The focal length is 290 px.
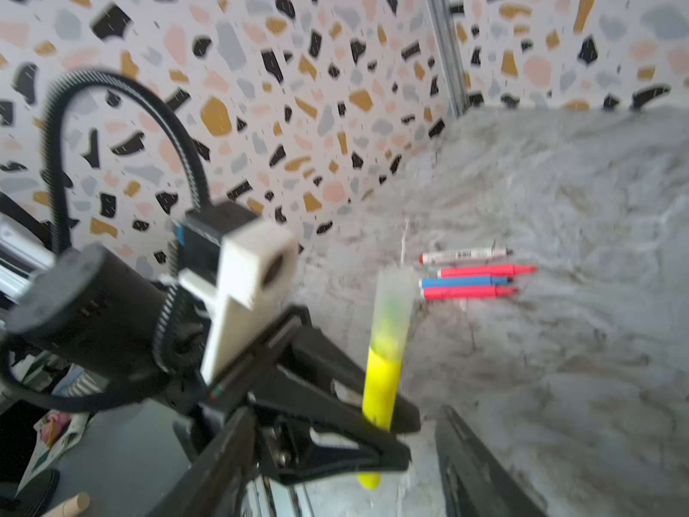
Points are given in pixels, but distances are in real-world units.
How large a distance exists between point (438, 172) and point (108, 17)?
626 mm

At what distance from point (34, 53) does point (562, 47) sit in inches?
34.40

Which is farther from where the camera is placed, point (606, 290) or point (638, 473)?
point (606, 290)

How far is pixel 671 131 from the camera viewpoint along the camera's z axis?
0.41m

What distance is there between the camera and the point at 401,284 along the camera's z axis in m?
0.11

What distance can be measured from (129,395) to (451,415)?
0.615ft

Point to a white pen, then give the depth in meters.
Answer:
(466, 256), 0.424 meters

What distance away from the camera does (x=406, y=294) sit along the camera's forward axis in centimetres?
11.2

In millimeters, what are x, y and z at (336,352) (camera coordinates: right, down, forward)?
(-5, 51, 170)

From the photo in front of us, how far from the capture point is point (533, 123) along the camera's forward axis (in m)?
0.57

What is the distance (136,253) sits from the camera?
59.1 centimetres

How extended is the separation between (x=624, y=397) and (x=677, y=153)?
1.110 ft

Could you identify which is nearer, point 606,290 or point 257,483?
point 606,290

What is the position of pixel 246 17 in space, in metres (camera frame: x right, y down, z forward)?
(-0.180, -0.416, 0.530)

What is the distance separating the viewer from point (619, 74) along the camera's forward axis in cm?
48.5

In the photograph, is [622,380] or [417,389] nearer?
[622,380]

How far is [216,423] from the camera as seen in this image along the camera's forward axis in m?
0.14

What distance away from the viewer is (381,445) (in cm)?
13.8
